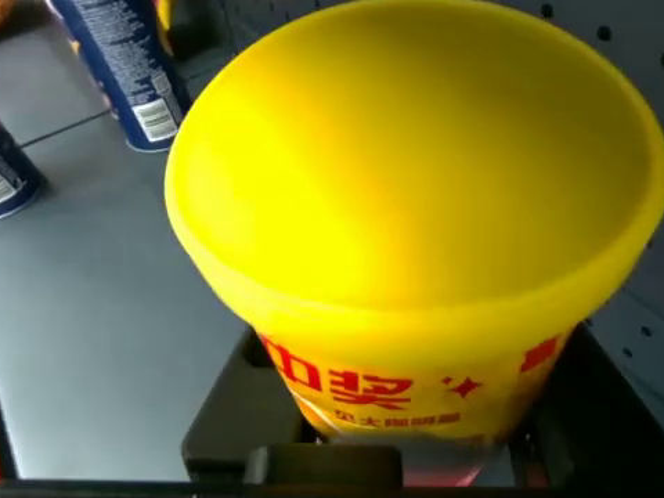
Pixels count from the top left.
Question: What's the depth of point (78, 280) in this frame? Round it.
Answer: That's 31cm.

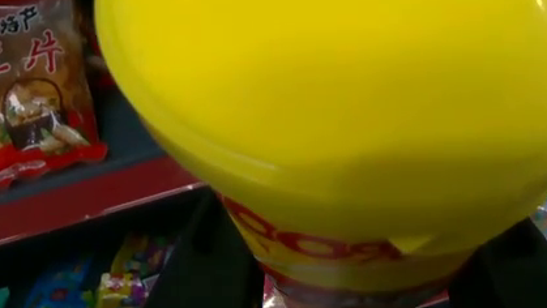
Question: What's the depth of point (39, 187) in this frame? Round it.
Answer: That's 43cm.

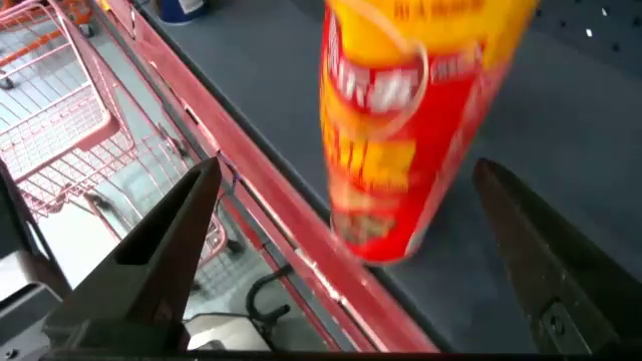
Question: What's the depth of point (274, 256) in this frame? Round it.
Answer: That's 106cm.

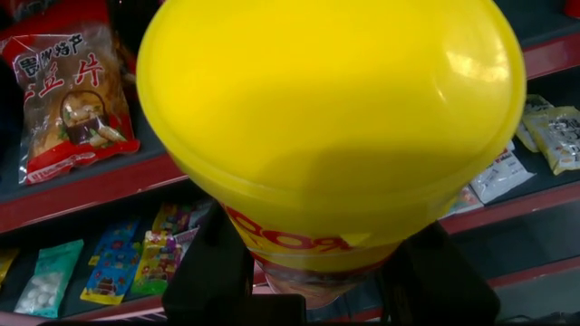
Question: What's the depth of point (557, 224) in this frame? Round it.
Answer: That's 95cm.

